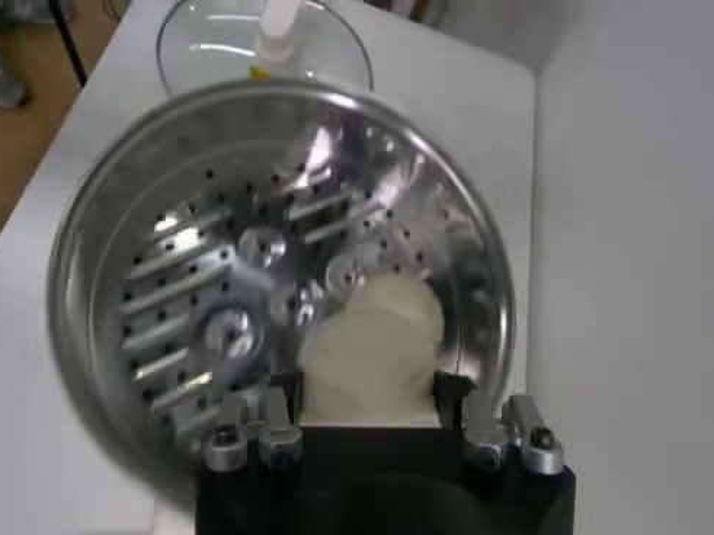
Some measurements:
Depth reading at point 445,130? (Unit: mm) No need to be exact. Number only.
675
So which is further, point 143,278 or point 138,449?
point 143,278
camera distance: point 55,258 less than point 317,50?
Yes
Distance of point 317,50 relative to point 55,258? (Unit: mm) No need to be exact. Number only.
516
Please report the distance between the lens and point 381,173. (Unit: mm) No need to be exact. Number only.
404
Find the distance between point 374,439 and the camera. (Unit: mm) No need to be exact. Number only.
155
